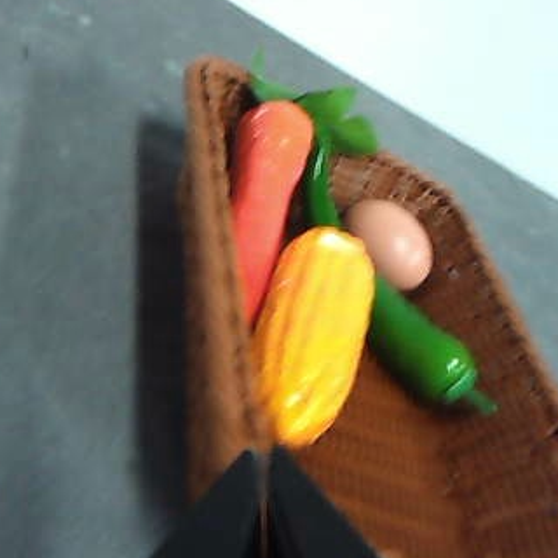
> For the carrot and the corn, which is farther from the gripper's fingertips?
carrot
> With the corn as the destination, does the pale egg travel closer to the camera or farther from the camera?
closer
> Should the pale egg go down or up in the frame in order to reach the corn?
down
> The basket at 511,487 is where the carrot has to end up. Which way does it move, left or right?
right
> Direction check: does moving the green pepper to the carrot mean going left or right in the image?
left
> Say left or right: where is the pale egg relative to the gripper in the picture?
right
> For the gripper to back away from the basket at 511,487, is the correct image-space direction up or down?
up
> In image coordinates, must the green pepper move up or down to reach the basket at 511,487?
down
